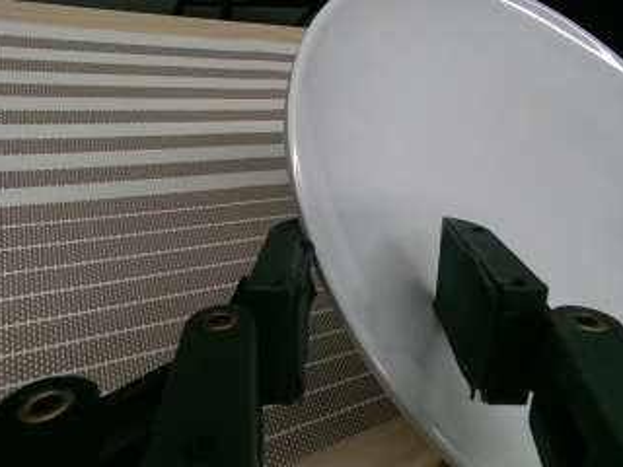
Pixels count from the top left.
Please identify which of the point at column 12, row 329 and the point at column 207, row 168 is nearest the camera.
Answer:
point at column 12, row 329
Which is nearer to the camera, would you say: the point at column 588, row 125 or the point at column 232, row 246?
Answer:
point at column 588, row 125
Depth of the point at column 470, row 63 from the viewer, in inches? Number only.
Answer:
6.8
